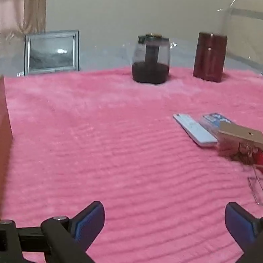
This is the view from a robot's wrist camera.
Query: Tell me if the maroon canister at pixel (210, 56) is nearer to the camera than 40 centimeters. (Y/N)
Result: N.
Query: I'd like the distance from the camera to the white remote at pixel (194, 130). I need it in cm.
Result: 48 centimeters.
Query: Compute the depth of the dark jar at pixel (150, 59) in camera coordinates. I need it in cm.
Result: 79 centimeters.
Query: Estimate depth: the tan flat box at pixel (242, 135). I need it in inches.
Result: 16 inches.
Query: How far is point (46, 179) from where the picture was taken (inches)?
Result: 14 inches.
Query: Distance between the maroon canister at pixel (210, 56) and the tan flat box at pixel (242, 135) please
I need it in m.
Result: 0.53 meters.
